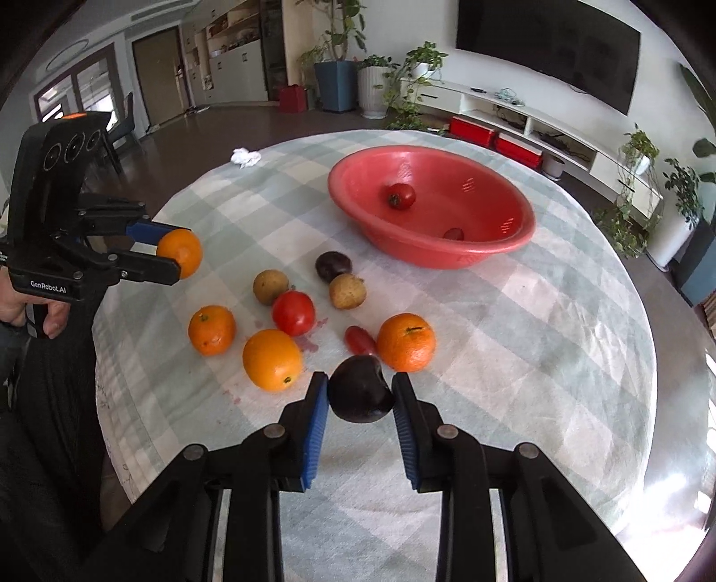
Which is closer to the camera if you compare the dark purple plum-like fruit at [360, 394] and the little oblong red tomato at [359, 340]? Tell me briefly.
The dark purple plum-like fruit is closer to the camera.
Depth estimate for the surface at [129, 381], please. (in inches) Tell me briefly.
Looks like 6.5 inches.
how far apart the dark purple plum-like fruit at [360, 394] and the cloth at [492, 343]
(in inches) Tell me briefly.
They're about 5.2 inches apart.
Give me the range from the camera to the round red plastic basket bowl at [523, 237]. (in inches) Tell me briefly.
7.1 inches, roughly.
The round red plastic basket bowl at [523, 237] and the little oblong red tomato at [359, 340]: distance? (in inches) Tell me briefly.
About 5.9 inches, straight-line.
